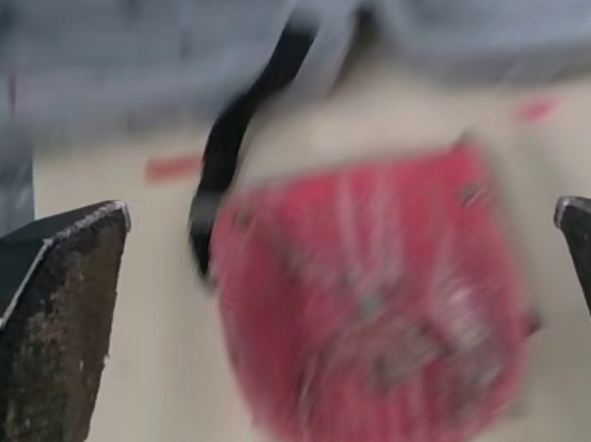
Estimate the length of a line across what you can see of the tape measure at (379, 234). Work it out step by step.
Actual span ≈ 5.7 cm
Edges: (211, 286), (494, 199)
Span in the image = √((494 − 211)² + (286 − 199)²) = 296 px
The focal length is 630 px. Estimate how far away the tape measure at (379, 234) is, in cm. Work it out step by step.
Distance from the camera = focal length × actual span / span in the image = 630 × 5.7 / 296 = 12.1 cm
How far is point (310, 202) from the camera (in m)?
0.12
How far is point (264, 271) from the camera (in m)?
0.12
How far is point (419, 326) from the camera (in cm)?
11.2
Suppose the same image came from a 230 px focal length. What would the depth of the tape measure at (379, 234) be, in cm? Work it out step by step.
Distance from the camera = focal length × actual span / span in the image = 230 × 5.7 / 296 = 4.4 cm
